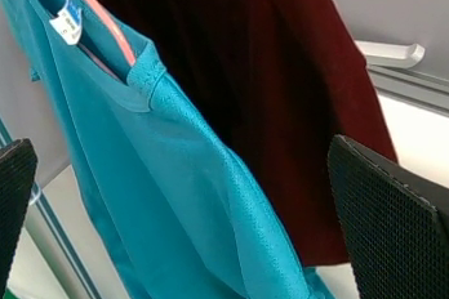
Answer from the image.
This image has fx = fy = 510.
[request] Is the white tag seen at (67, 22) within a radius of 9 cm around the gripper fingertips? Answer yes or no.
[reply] No.
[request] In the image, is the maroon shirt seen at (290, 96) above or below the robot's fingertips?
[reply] Above.
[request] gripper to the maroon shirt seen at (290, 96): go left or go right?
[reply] Right.
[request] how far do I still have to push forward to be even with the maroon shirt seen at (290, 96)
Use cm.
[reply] 8.8 cm.
